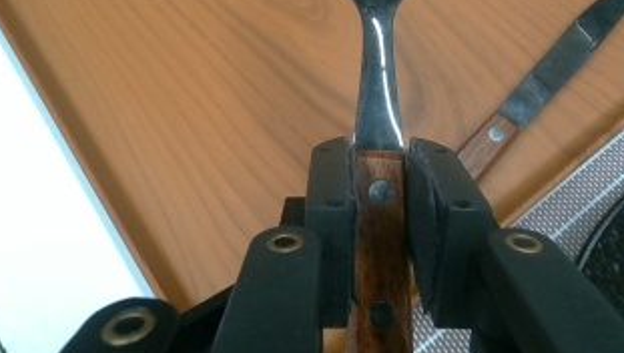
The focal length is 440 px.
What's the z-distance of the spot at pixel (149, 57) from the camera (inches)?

7.9 inches.

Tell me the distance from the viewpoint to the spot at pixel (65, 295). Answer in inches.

6.6 inches.

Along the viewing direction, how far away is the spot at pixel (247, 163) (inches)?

7.0 inches.

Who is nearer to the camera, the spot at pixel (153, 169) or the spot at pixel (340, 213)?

The spot at pixel (340, 213).

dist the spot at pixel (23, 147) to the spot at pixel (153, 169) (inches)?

2.3 inches.

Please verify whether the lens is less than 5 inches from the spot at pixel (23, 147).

Nope.

